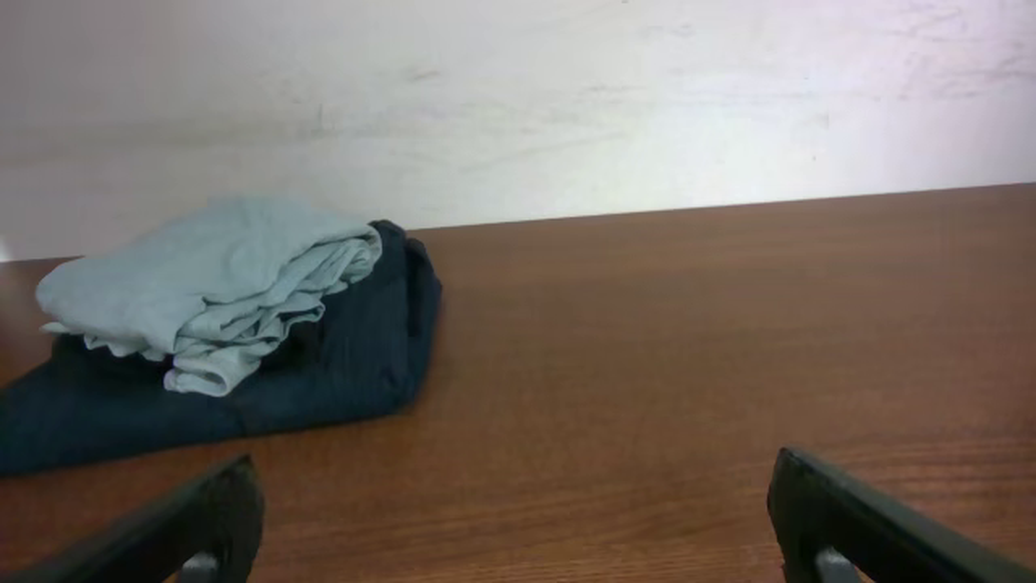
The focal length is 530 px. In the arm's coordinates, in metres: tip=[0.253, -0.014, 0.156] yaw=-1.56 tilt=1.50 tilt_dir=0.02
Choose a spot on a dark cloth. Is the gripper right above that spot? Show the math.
Dark cloth: pixel (88, 410)
Spot straight below the gripper: below the image
Error right in the image ≈ -0.265 m
Error up in the image ≈ 0.168 m
Image right, in the arm's axes = (cos(yaw), sin(yaw)) = (cos(-1.56), sin(-1.56)) = (0.011, -1.000)
Image up, in the arm's axes = (-sin(yaw), cos(yaw)) = (1.000, 0.011)
Move = error right * image right + error up * image up = -0.265 * (0.011, -1.000) + 0.168 * (1.000, 0.011) = (0.165, 0.267) m
Target = tip + move = (0.253, -0.014) + (0.165, 0.267) = (0.418, 0.253) m
Length of the move = sqrt(0.165^2 + 0.267^2) = 0.314 m
Lined up (within 0.02 m)? 0.314 >= 0.02, so no
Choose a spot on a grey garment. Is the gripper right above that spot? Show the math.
Grey garment: pixel (199, 293)
Spot straight below the gripper: below the image
Error right in the image ≈ -0.202 m
Error up in the image ≈ 0.212 m
Image right, in the arm's axes = (cos(yaw), sin(yaw)) = (cos(-1.56), sin(-1.56)) = (0.011, -1.000)
Image up, in the arm's axes = (-sin(yaw), cos(yaw)) = (1.000, 0.011)
Move = error right * image right + error up * image up = -0.202 * (0.011, -1.000) + 0.212 * (1.000, 0.011) = (0.210, 0.204) m
Target = tip + move = (0.253, -0.014) + (0.210, 0.204) = (0.463, 0.190) m
Length of the move = sqrt(0.210^2 + 0.204^2) = 0.293 m
Lined up (within 0.02 m)? 0.293 >= 0.02, so no
